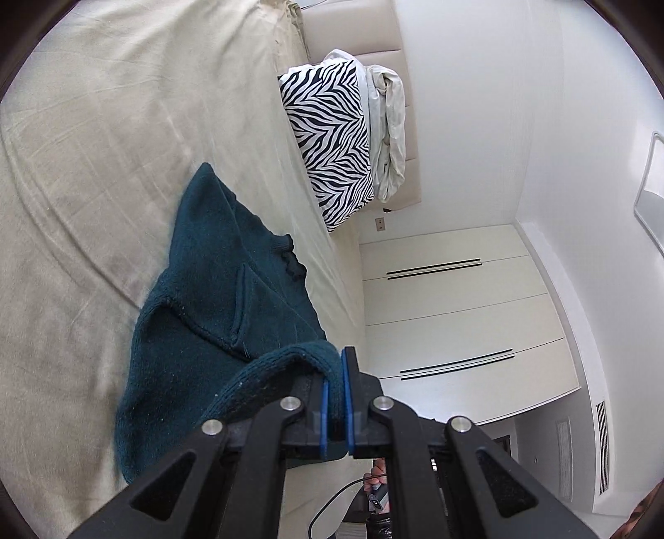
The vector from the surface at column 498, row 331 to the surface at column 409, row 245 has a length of 1.3 meters.
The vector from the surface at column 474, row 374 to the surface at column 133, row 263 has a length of 2.1 meters.
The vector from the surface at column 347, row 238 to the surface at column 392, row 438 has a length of 1.3 meters.
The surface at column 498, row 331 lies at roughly 1.8 meters from the camera.
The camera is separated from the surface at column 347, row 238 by 1.3 meters.
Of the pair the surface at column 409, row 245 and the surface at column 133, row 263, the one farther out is the surface at column 409, row 245.
